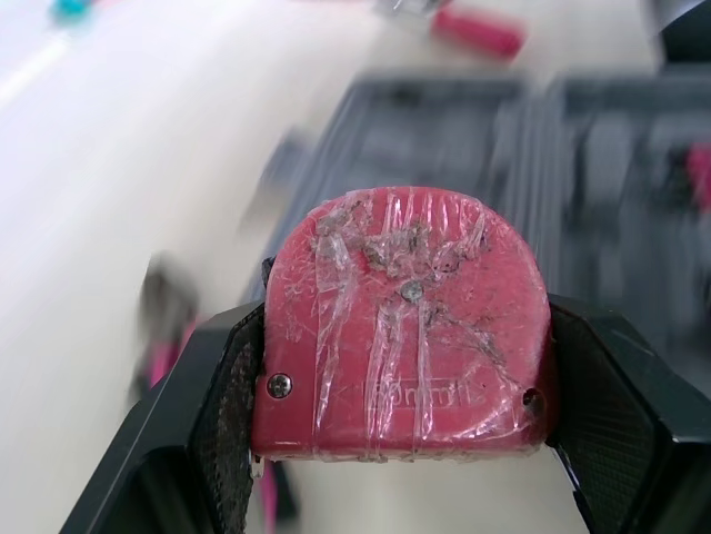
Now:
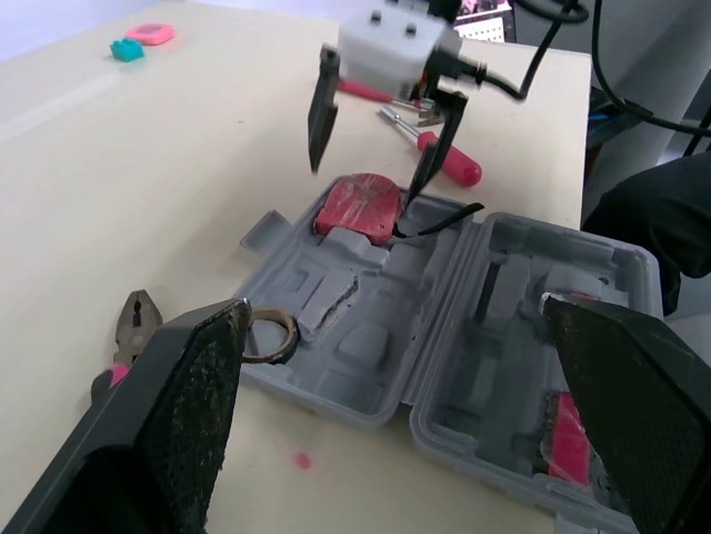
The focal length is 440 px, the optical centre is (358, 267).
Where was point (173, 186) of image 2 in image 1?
[167, 140]
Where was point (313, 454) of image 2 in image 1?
hidden
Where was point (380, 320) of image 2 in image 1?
hidden
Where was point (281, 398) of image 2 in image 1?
hidden
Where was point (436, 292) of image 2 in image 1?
[518, 183]
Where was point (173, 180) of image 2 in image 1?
[165, 134]
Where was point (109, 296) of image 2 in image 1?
[127, 278]
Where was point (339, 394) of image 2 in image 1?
hidden
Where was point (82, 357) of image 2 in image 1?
[115, 354]
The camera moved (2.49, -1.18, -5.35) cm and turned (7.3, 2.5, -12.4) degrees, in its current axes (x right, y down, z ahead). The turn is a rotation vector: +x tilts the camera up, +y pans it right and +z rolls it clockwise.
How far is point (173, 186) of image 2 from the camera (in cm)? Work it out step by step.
Match in image 1: (167, 140)
Lens distortion: small
Without the rotation = (167, 140) rotated by (-7.3, -2.5, 12.4) degrees = (176, 158)
Disparity in y = 158 - 186 = -28 px
Pixels from centre = 158 - 267 = -109 px
Depth = (focal length * move down - pixels from centre * move ahead) / disparity = (440 * (-1.18) - (-109) * (-5.35)) / (-28) = (-519.2 - 583.15) / (-28) = -1102.35 / (-28) = 39.4 cm
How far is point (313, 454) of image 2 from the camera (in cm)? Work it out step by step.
Match in image 1: hidden, so can't triangulate
Depth by eye ~ 21.6 cm
